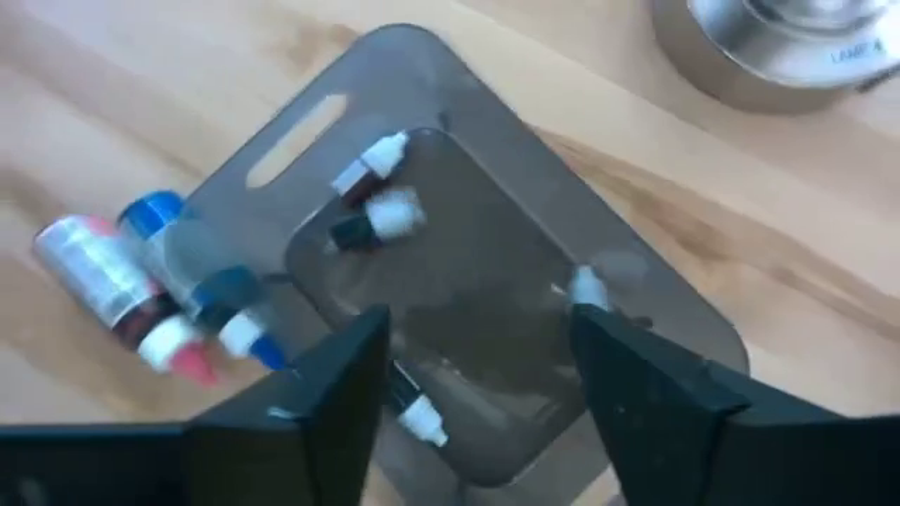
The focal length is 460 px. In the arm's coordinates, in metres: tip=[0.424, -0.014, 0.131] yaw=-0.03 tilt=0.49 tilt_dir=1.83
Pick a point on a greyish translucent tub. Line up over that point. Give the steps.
Greyish translucent tub: at (485, 267)
Spot straight below the gripper: (507, 316)
Error right in the picture ≈ -0.011 m
Error up in the picture ≈ 0.027 m
Picture right, in the arm's axes = (cos(yaw), sin(yaw)) = (cos(-0.03), sin(-0.03)) = (1.000, -0.030)
Picture up, in the arm's axes = (-sin(yaw), cos(yaw)) = (0.030, 1.000)
Move = error right × picture right + error up × picture up = -0.011 × (1.000, -0.030) + 0.027 × (0.030, 1.000) = (-0.010, 0.027) m
Goal = tip + move = (0.424, -0.014) + (-0.010, 0.027) = (0.414, 0.013) m
Length of the move = √((-0.010)² + 0.027²) = 0.029 m
Lined up before moving (within 0.02 m)? 0.029 ≥ 0.02, so no
